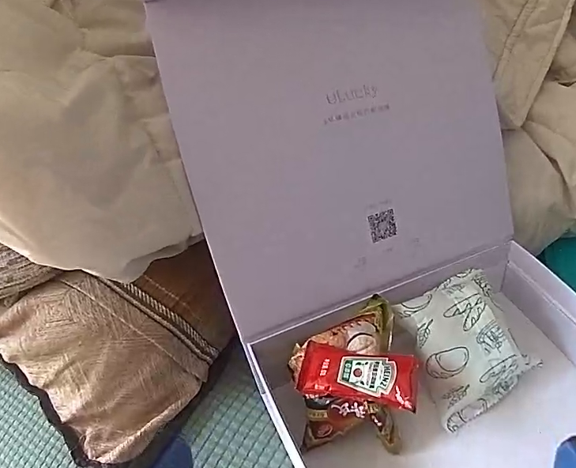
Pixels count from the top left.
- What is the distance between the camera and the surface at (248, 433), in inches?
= 12.5
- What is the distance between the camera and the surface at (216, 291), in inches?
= 14.2
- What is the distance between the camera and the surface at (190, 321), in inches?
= 13.4
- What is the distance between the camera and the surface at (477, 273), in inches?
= 13.3
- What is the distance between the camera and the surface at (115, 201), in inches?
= 10.0
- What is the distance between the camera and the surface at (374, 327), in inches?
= 12.0
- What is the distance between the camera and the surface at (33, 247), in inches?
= 9.6
